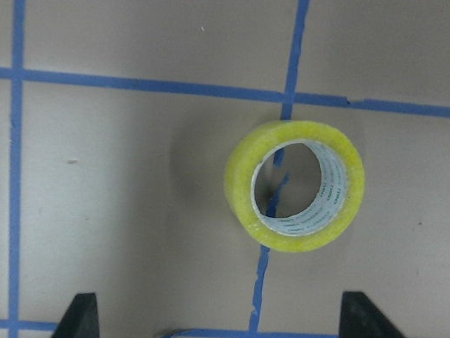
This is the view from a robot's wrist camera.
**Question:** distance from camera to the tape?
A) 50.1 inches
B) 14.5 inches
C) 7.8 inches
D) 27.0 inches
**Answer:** B) 14.5 inches

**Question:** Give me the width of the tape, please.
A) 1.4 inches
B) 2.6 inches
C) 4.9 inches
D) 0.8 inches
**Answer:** C) 4.9 inches

